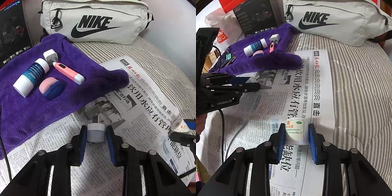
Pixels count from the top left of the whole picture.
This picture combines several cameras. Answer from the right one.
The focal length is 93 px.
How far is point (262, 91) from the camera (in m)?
0.180
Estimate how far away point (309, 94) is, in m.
0.157
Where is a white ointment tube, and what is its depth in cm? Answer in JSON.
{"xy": [295, 129], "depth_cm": 10.1}
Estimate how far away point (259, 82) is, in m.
0.195
